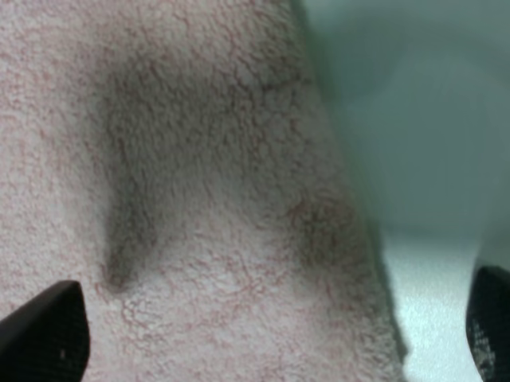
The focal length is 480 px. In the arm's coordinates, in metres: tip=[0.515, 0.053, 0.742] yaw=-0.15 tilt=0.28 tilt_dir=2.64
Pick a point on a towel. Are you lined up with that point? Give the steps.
Towel: pixel (172, 178)
Going straight down, the gripper lands at: (272, 312)
Offset right in the picture: about -0.026 m
Offset up in the picture: about 0.033 m
Picture right, in the arm's axes = (cos(yaw), sin(yaw)) = (cos(-0.15), sin(-0.15)) = (0.989, -0.149)
Picture up, in the arm's axes = (-sin(yaw), cos(yaw)) = (0.149, 0.989)
Move = offset right * picture right + offset up * picture up = -0.026 * (0.989, -0.149) + 0.033 * (0.149, 0.989) = (-0.021, 0.037) m
Goal = tip + move = (0.515, 0.053) + (-0.021, 0.037) = (0.494, 0.090) m
Length of the move = sqrt((-0.021)^2 + 0.037^2) = 0.043 m
Lined up (within 0.02 m)? 0.043 >= 0.02, so no
